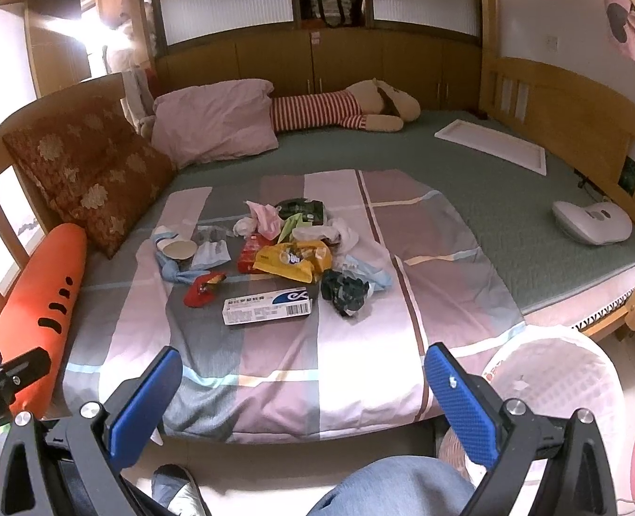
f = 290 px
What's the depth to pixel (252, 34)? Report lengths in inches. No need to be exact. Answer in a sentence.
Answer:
Looking through the camera, pixel (252, 34) is about 45 in away.
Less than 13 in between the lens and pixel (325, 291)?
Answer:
Nope
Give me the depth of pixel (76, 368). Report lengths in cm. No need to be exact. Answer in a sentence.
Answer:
The distance from the camera to pixel (76, 368) is 35 cm.
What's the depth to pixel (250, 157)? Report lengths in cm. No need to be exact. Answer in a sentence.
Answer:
Pixel (250, 157) is at a depth of 96 cm.
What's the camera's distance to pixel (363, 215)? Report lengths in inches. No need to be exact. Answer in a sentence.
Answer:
Pixel (363, 215) has a depth from the camera of 25 in.
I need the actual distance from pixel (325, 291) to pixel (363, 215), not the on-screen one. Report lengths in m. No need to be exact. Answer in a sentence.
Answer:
From pixel (325, 291) to pixel (363, 215) it is 0.26 m.
